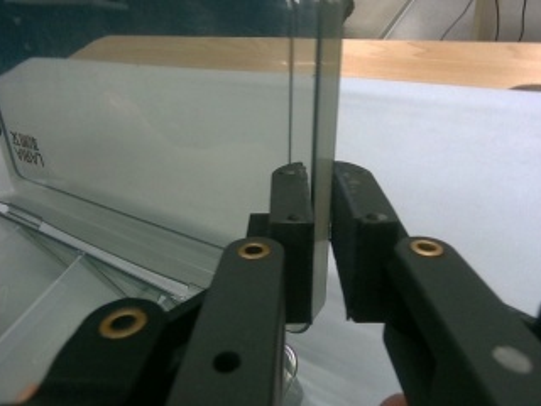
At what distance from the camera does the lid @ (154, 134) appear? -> 16.4 cm.
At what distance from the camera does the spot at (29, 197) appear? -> 20.9 cm.
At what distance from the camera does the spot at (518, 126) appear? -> 19.8 cm.
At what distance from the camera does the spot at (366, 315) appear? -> 8.0 cm.
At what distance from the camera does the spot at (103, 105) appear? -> 17.3 cm.
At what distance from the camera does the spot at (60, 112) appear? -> 18.4 cm.
